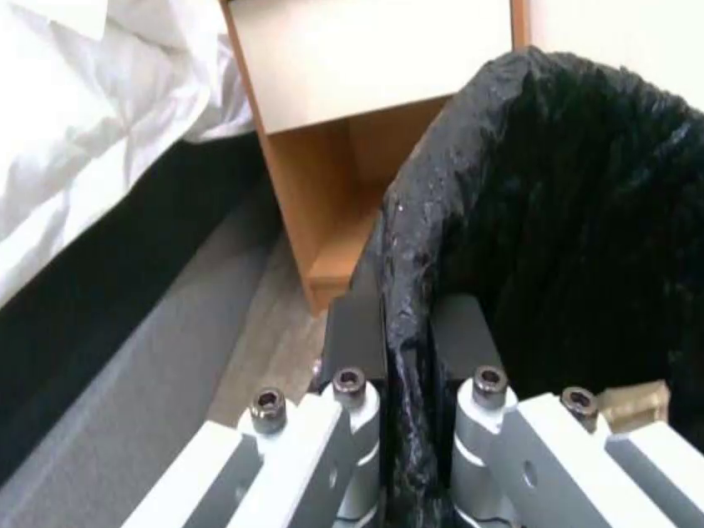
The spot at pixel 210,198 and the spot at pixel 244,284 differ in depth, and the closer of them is the spot at pixel 210,198.
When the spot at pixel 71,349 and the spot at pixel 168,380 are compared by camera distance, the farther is the spot at pixel 168,380.
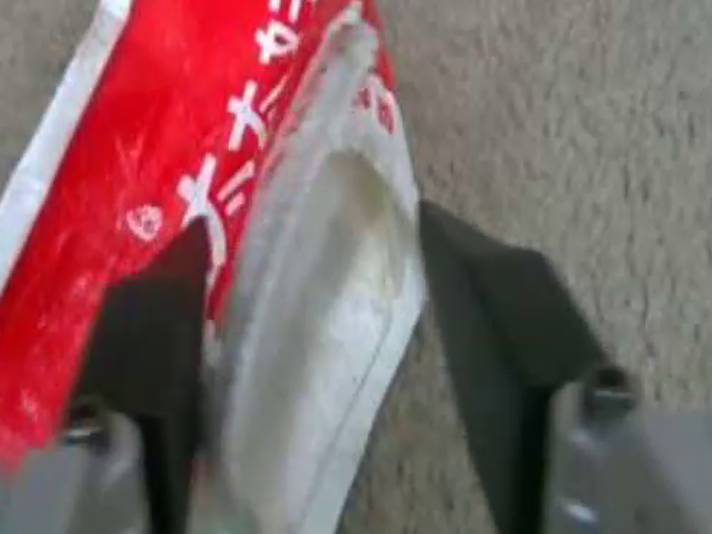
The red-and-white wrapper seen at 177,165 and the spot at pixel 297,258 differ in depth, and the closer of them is the spot at pixel 297,258.
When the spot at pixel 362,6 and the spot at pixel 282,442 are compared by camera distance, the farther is the spot at pixel 362,6.
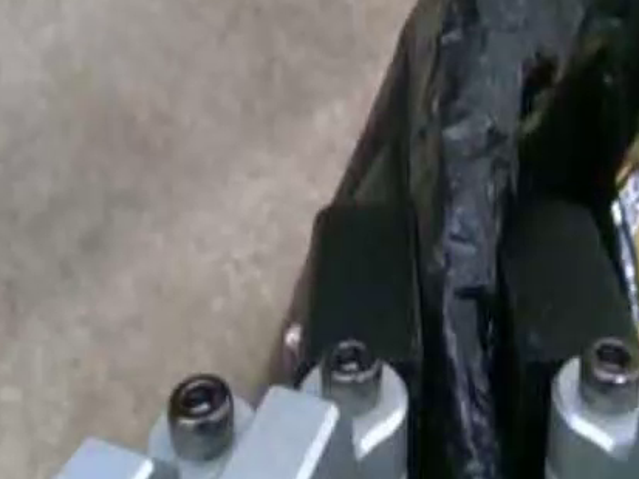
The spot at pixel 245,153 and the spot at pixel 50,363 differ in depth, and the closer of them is the spot at pixel 50,363.
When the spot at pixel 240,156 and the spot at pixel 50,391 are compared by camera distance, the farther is the spot at pixel 240,156.
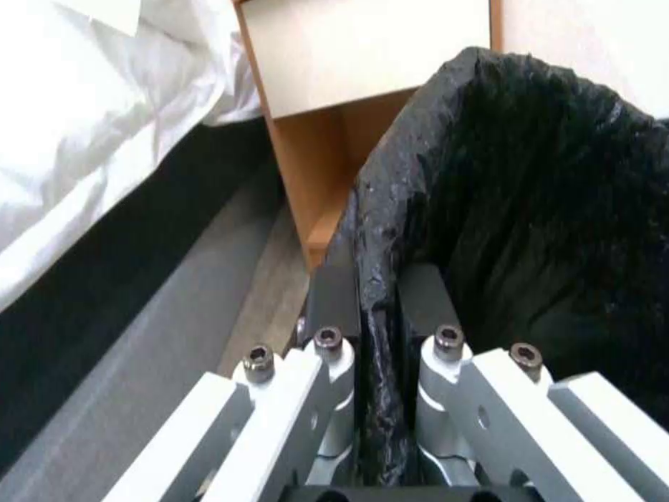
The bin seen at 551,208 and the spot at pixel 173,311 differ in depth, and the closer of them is the bin seen at 551,208.
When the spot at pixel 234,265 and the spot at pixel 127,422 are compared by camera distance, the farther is the spot at pixel 234,265.
